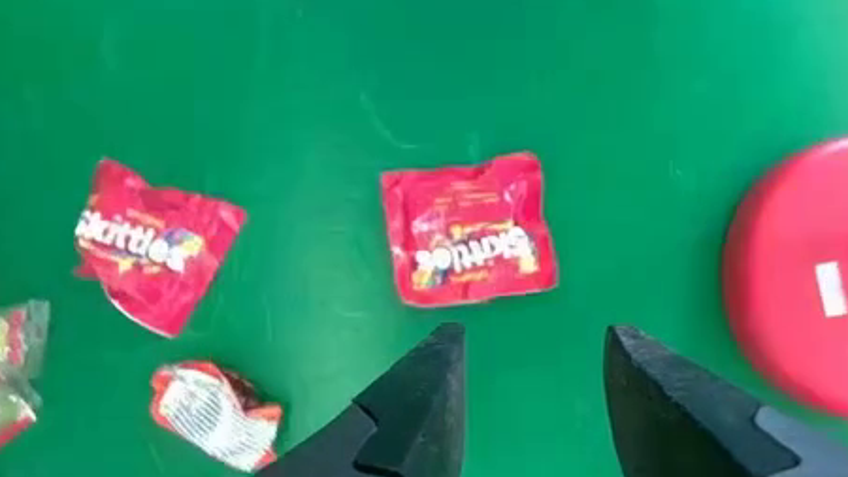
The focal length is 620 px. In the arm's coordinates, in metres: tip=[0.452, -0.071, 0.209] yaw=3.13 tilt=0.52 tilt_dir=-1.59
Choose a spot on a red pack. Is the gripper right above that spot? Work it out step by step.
Red pack: pixel (464, 229)
Where the gripper would land: (511, 359)
Gap right in the image ≈ -0.024 m
Gap up in the image ≈ 0.065 m
Image right, in the arm's axes = (cos(yaw), sin(yaw)) = (cos(3.13), sin(3.13)) = (-1.000, 0.012)
Image up, in the arm's axes = (-sin(yaw), cos(yaw)) = (-0.012, -1.000)
Move = gap right × image right + gap up × image up = -0.024 × (-1.000, 0.012) + 0.065 × (-0.012, -1.000) = (0.023, -0.065) m
New position = tip + move = (0.452, -0.071) + (0.023, -0.065) = (0.475, -0.136) m
Distance to move = √(0.023² + (-0.065)²) = 0.069 m
Lined up (within 0.02 m)? 0.069 ≥ 0.02, so no
